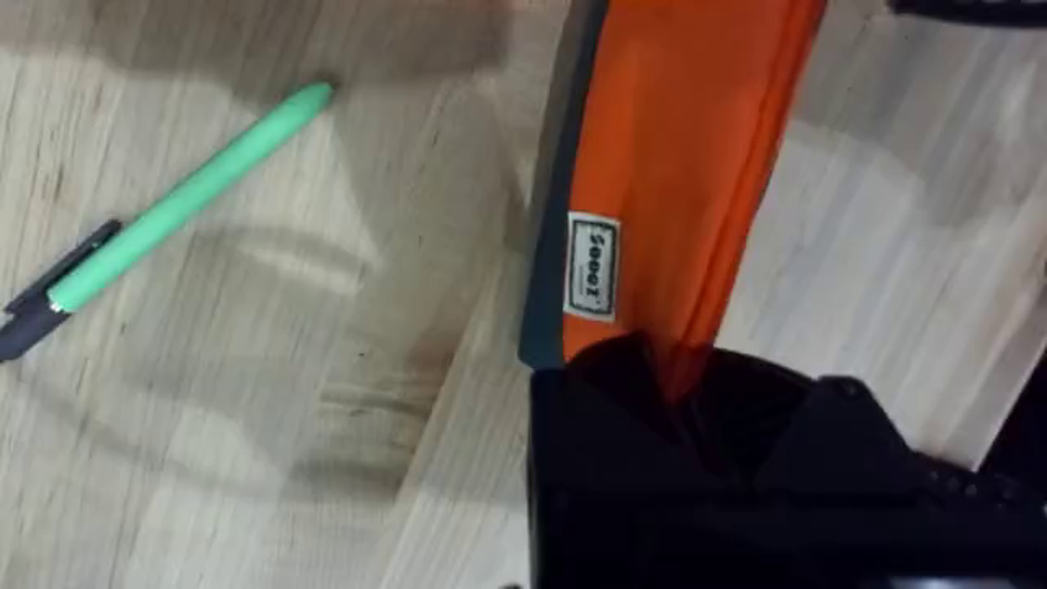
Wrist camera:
[request] Depth comparison between the orange fabric and the green pen: which is farther?
[reply] The green pen
[request] What's the overall length of the small white label? Roughly is fine.
[reply] 3 centimetres
[request] Can the hand, opened 4 centimetres, get around the small white label? Reply YES or NO.
[reply] YES
